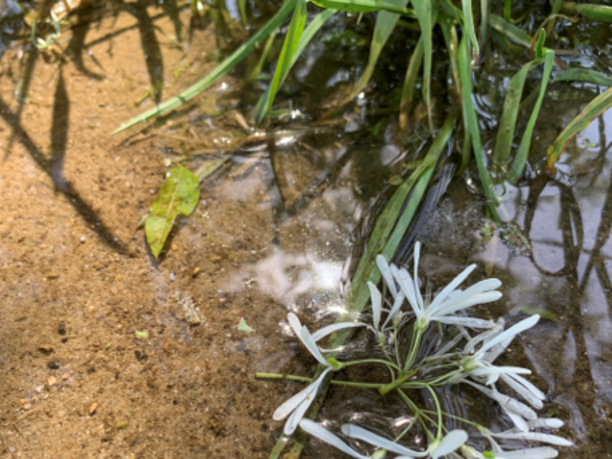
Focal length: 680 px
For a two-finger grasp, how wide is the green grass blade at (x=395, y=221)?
13 millimetres

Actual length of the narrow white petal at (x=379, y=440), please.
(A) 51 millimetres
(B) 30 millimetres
B

